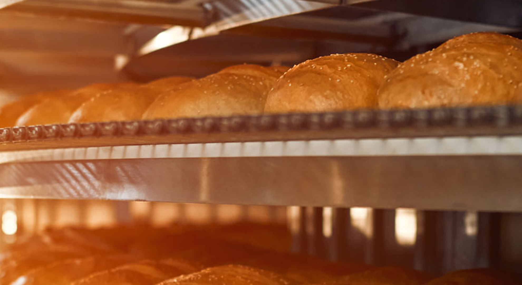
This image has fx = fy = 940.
**Tell me the distance from the viewpoint to the golden brown bun seen at [217, 94]. Round it.**
About 38 in.

**So how far away from us is the spot at [160, 9] in this picture? Round it.**
About 46 in.

**How far is the spot at [393, 5] from me, looking through this camera? Round it.**
About 41 in.

**Estimate depth: the spot at [280, 51]. Round it.**
About 56 in.

**is the spot at [459, 3] further away than 93 in from cam**
No.

